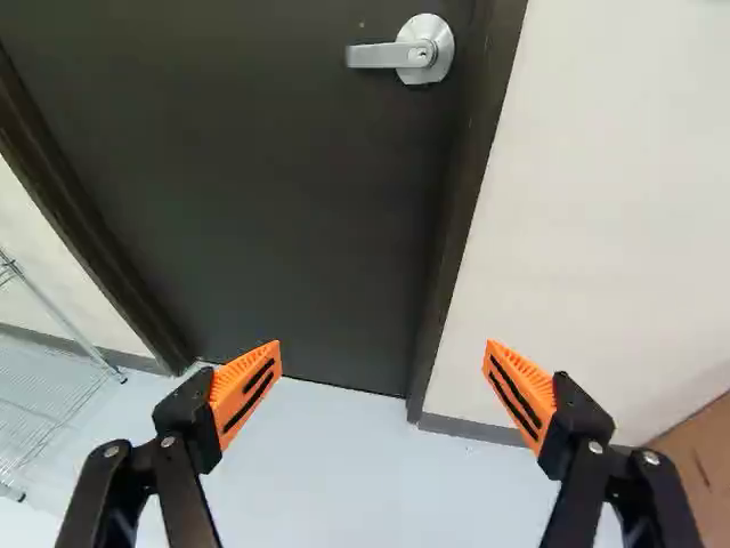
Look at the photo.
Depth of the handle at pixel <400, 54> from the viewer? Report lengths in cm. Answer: 35 cm
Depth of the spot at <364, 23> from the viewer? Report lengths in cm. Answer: 38 cm
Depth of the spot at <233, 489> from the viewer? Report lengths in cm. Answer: 83 cm
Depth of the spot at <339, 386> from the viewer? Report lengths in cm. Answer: 108 cm
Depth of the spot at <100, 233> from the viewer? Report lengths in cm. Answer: 73 cm
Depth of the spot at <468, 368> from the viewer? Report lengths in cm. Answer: 70 cm
